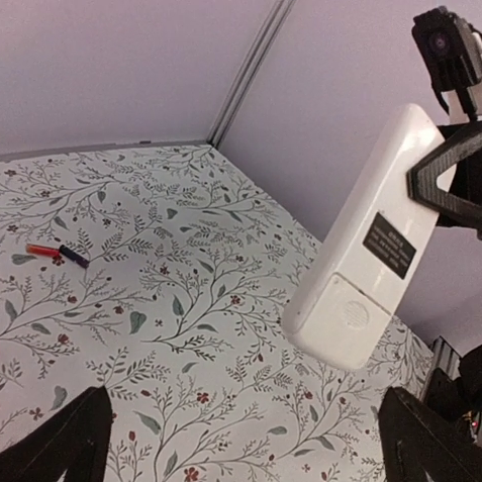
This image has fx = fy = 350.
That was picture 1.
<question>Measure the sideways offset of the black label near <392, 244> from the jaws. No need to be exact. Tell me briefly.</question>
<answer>Roughly 7cm right for the black label near <392, 244>.</answer>
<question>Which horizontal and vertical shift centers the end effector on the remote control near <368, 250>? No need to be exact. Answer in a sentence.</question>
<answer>You'd go 5cm right and 2cm up.</answer>
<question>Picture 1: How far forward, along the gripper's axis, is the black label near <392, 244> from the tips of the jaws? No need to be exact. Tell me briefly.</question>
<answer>Approx. 7cm.</answer>
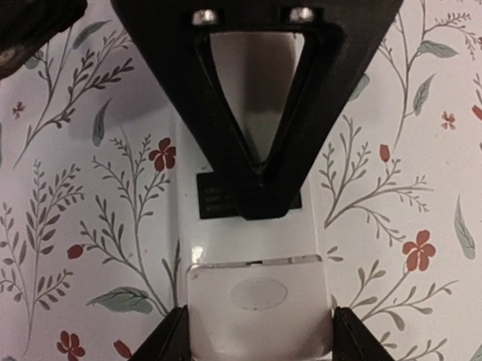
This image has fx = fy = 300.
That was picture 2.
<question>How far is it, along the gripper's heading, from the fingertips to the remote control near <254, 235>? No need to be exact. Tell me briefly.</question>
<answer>Approximately 2cm.</answer>
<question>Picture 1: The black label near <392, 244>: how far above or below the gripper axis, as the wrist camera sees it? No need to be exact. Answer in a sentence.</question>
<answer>I'd say 2cm up.</answer>
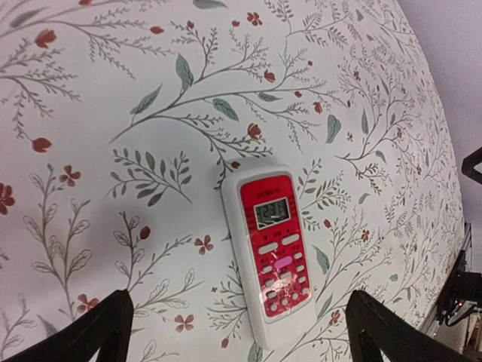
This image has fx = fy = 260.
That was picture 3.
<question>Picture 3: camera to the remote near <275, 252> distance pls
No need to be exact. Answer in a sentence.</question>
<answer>That's 16cm.</answer>
